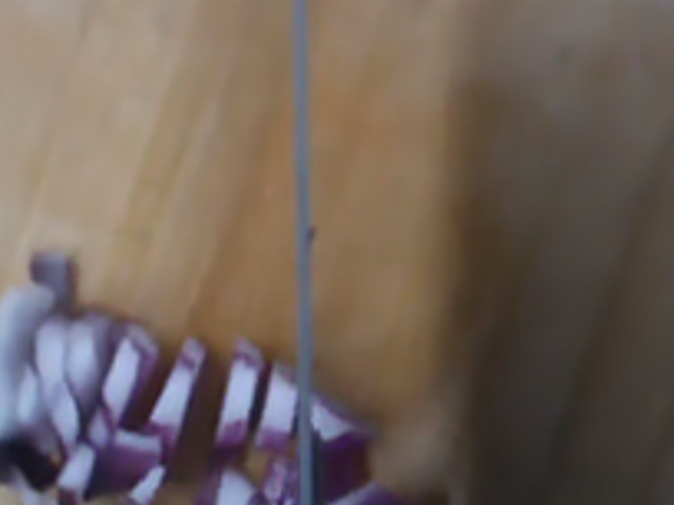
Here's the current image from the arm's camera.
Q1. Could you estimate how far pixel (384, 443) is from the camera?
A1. 304 mm

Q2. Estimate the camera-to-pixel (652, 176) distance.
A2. 296 mm

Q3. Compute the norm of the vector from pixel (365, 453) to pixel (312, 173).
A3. 58 mm

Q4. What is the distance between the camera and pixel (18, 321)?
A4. 300 mm

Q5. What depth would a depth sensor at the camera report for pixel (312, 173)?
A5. 302 mm

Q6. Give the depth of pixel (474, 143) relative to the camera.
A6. 299 mm

